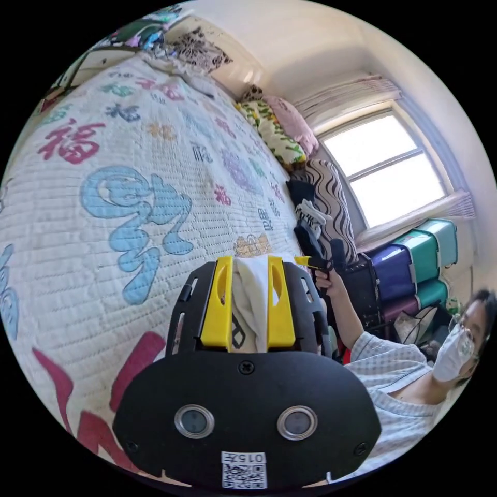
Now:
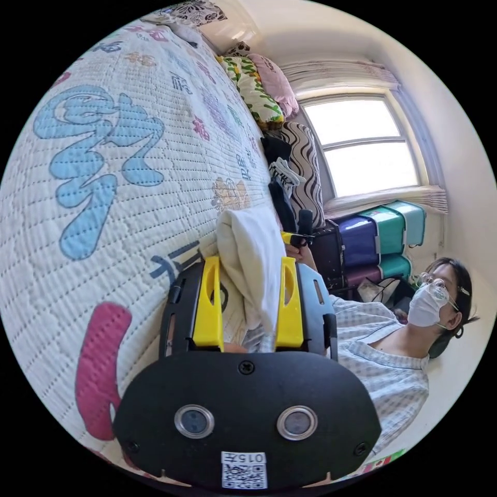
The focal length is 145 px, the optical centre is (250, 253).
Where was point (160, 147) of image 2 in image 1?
[189, 221]
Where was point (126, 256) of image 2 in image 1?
[166, 303]
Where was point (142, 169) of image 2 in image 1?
[176, 241]
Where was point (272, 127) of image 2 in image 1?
[297, 167]
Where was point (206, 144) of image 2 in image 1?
[228, 209]
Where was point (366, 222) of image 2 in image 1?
[399, 250]
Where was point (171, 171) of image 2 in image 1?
[199, 239]
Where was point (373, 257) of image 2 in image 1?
[409, 287]
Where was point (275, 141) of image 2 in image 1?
[298, 184]
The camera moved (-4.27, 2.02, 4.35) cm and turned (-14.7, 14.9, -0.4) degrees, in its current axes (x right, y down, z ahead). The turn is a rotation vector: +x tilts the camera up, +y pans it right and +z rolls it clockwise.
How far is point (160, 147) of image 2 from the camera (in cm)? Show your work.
In image 1: (189, 221)
Lens distortion: too large to triangulate
Depth by eye ≈ 12.0 cm
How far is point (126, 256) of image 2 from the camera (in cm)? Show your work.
In image 1: (166, 303)
Lens distortion: too large to triangulate
Depth by eye ≈ 8.2 cm
